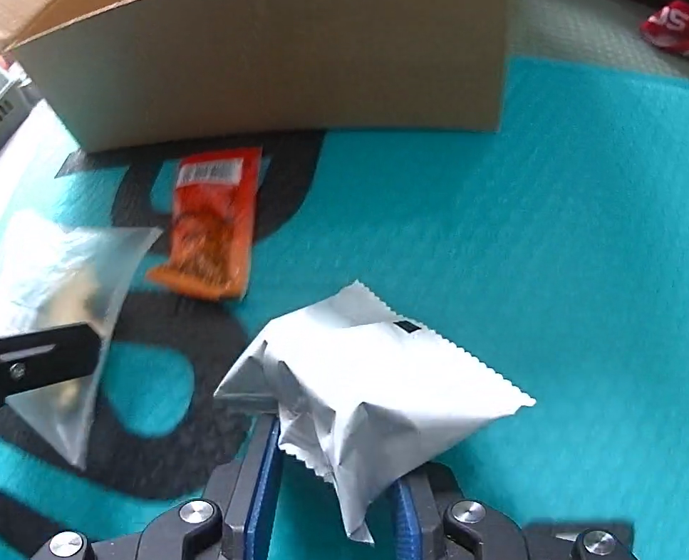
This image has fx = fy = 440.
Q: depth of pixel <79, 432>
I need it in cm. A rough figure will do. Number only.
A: 13
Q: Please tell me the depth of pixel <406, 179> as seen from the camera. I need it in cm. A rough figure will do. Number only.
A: 17
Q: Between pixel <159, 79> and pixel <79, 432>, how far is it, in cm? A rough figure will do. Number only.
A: 15
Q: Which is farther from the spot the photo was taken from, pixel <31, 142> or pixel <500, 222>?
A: pixel <31, 142>
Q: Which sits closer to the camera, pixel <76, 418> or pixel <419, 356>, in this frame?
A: pixel <419, 356>
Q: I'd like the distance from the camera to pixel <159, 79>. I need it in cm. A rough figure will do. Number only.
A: 17
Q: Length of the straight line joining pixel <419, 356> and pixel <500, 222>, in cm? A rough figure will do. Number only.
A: 8
